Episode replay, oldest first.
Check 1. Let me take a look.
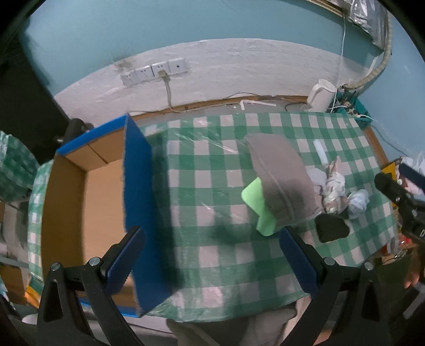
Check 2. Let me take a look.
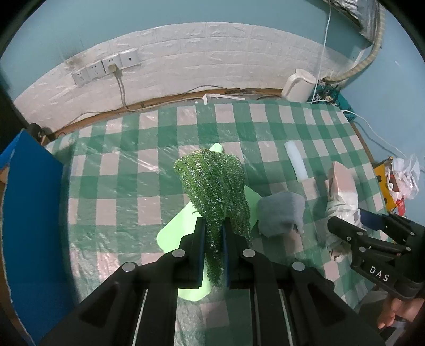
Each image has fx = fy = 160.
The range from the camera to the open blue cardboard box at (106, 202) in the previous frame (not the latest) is 30.1 cm.
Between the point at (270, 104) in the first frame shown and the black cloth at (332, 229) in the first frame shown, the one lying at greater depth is the point at (270, 104) in the first frame shown.
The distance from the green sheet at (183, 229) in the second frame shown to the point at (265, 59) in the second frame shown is 83.9 cm.
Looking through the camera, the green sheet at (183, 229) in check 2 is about 18.4 cm away.
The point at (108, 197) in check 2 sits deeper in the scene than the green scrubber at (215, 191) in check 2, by 5.7 cm.
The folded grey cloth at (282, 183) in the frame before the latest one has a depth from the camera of 24.6 cm.
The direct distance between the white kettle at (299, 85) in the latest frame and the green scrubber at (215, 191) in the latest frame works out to 78.3 cm.
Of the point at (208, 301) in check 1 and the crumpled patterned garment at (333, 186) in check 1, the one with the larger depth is the crumpled patterned garment at (333, 186) in check 1.
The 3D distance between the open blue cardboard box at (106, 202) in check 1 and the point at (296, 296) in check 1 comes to 41.5 cm.
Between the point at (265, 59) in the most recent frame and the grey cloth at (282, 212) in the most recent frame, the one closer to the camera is the grey cloth at (282, 212) in the most recent frame.
